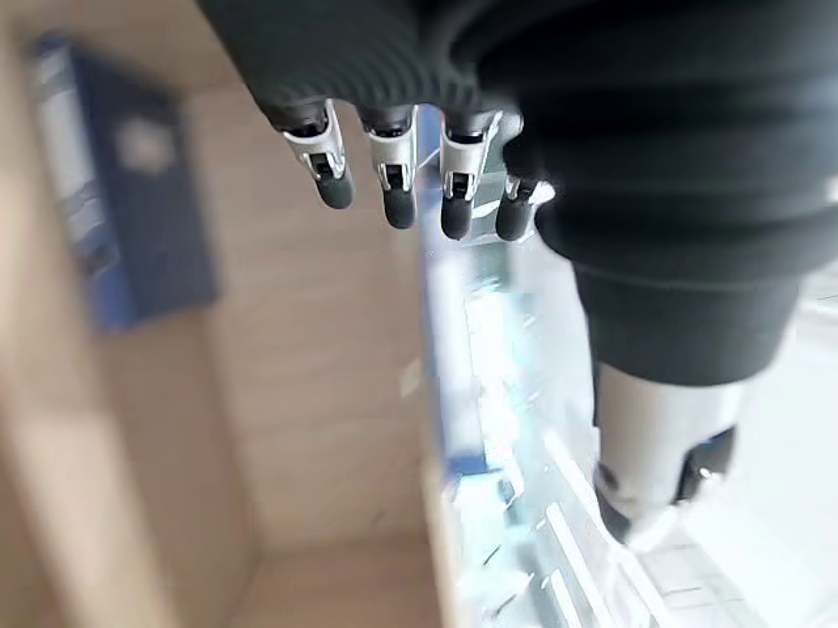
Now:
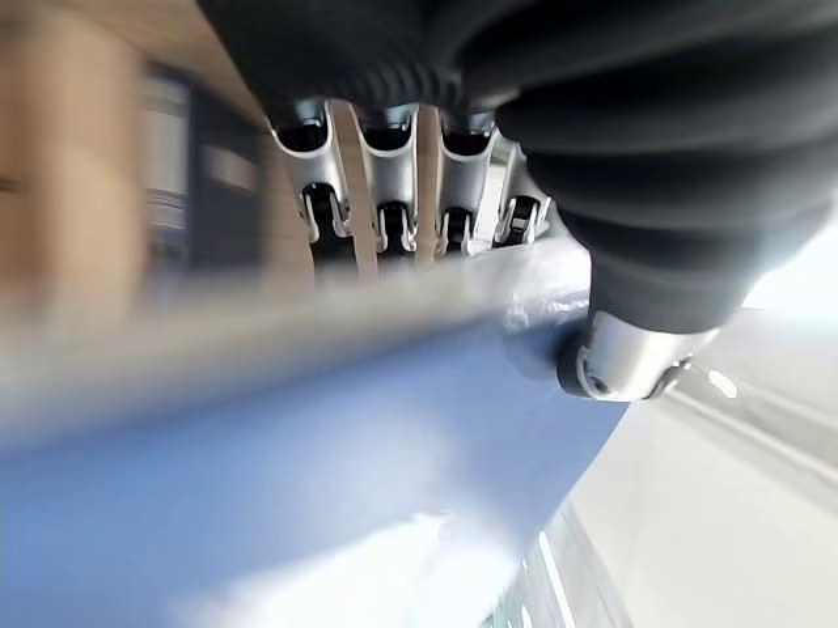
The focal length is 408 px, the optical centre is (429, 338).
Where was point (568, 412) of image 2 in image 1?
hidden
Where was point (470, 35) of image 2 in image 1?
on the gripper
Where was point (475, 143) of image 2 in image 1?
on the gripper
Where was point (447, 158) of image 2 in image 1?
on the gripper
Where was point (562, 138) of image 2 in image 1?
on the gripper
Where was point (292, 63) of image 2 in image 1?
on the gripper
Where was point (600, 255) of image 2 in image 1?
on the gripper
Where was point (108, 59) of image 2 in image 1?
out of view
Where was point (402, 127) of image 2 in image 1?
on the gripper
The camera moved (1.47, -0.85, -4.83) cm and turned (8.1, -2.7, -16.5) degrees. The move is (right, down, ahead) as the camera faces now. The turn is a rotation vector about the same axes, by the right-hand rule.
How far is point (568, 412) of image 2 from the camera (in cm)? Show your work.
Match in image 1: hidden, so can't triangulate
Depth by eye ≈ 13.2 cm
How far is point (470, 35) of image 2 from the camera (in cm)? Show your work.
Match in image 1: it moves with the camera, so can't triangulate
Depth by eye ≈ 5.5 cm
